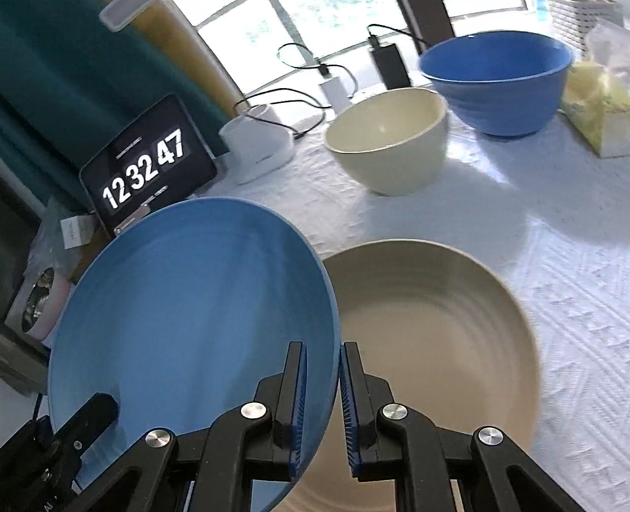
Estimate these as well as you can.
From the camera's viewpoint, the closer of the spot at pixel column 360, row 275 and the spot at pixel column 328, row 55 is the spot at pixel column 360, row 275.
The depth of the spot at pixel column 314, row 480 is 152 mm.
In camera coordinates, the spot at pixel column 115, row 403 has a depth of 148 mm.
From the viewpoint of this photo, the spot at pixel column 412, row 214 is 259 mm away.
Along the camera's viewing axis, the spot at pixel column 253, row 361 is 157 mm out.
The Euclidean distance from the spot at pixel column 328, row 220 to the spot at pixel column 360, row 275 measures 103 mm.
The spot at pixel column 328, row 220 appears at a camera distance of 305 mm.
